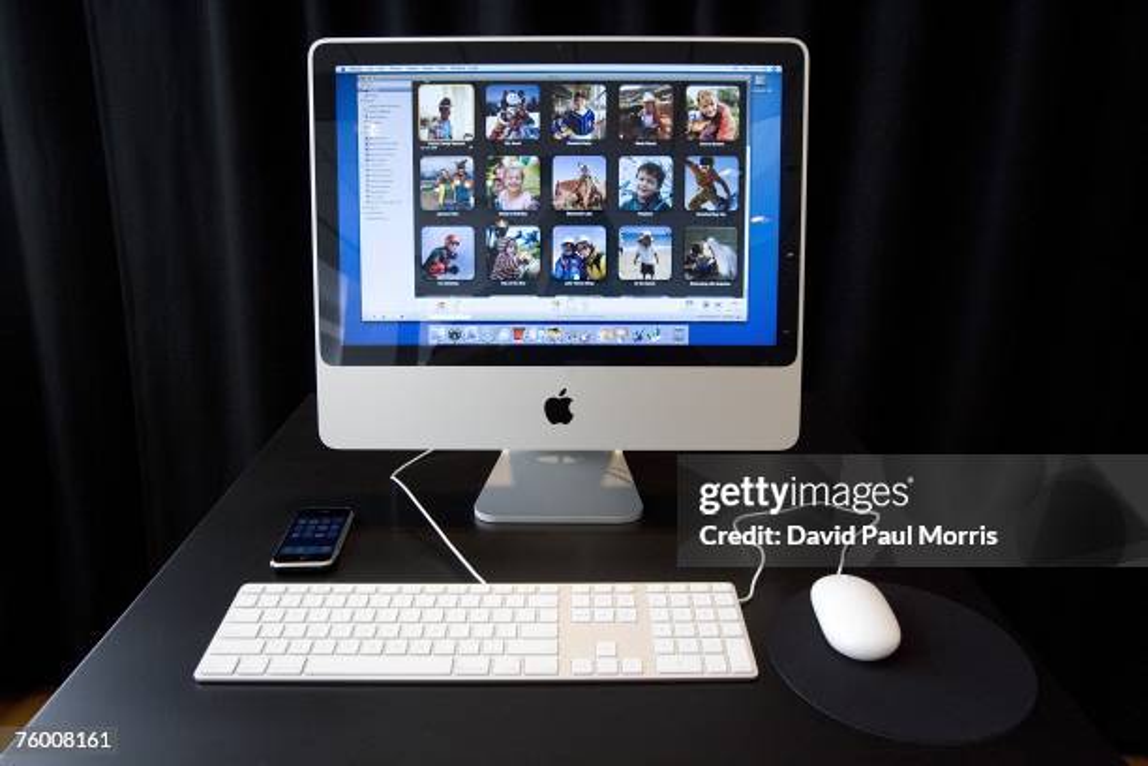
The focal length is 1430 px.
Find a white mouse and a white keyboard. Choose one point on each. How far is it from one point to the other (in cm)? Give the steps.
White mouse: pixel (854, 616), depth ≈ 115.2 cm
White keyboard: pixel (483, 633), depth ≈ 116.4 cm
Difference across the image ≈ 30.1 cm
Depth difference = 116.4 - 115.2 = 1.2 cm
Total distance = √(difference across the image² + depth difference²) = √(30.1² + 1.2²) = 30.1 cm
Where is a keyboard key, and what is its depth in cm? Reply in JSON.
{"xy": [379, 665], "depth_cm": 112.8}
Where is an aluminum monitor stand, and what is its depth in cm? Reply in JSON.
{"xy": [559, 489], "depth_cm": 142.3}
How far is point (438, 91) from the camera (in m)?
1.335
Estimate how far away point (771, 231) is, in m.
1.346
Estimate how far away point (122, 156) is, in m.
1.887
